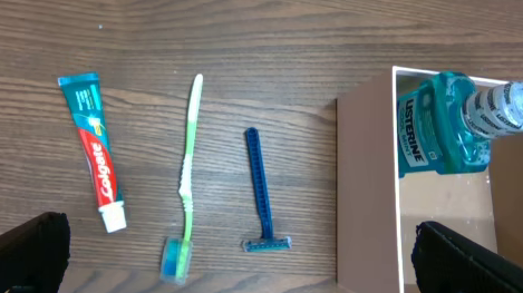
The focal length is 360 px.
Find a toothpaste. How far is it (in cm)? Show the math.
Position in the image: (78, 86)
Edges: (76, 74), (125, 226)
Apparent size = √((125 − 76)² + (226 − 74)²) = 160 px
Real size ≈ 14.3 cm
Distance = focal length × real size ÷ apparent size = 360 × 14.3 ÷ 160 = 32.2 cm
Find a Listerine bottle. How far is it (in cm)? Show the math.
Position in the image: (453, 116)
Edges: (468, 77), (474, 171)
Apparent size = √((474 − 468)² + (171 − 77)²) = 94 px
Real size ≈ 6.7 cm
Distance = focal length × real size ÷ apparent size = 360 × 6.7 ÷ 94 = 25.7 cm
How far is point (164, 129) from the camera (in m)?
0.343
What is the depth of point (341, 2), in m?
0.416
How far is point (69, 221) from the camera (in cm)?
30.9
